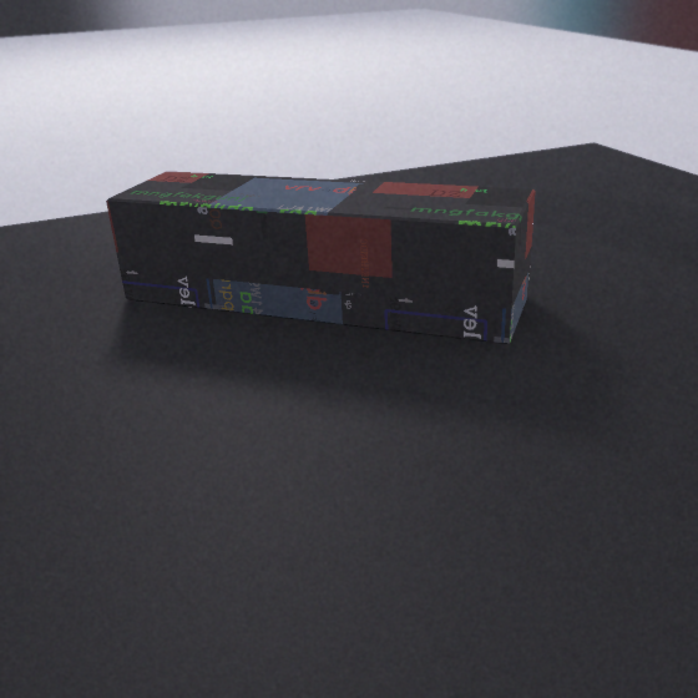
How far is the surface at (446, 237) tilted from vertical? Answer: 0 deg.
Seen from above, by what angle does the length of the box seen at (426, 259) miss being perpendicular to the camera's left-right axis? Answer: 68 deg.
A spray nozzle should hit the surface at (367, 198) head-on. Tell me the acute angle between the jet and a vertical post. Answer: 0 deg.
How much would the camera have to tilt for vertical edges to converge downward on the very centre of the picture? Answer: 62 deg.
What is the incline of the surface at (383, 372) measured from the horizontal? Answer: 0 deg.
